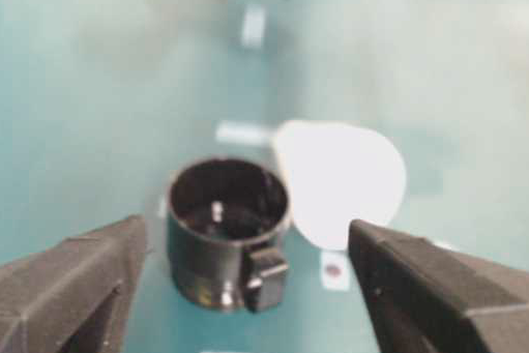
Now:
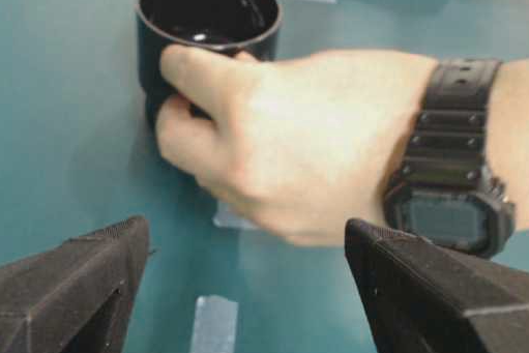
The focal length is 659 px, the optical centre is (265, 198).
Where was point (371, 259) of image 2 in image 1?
on the gripper
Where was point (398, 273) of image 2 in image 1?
on the gripper
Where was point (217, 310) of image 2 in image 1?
out of view
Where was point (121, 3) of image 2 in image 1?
[117, 155]
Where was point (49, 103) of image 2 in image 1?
hidden
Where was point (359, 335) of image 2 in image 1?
out of view
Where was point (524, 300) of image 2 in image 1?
on the gripper
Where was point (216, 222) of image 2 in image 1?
out of view
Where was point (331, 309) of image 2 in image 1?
out of view
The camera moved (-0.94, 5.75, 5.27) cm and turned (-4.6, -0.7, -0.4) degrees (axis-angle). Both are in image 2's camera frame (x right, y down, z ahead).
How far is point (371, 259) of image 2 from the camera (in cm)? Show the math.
Match in image 1: it moves with the camera, so can't triangulate
Depth by eye ≈ 13.3 cm
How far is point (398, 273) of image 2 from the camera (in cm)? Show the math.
Match in image 1: it moves with the camera, so can't triangulate
Depth by eye ≈ 11.3 cm
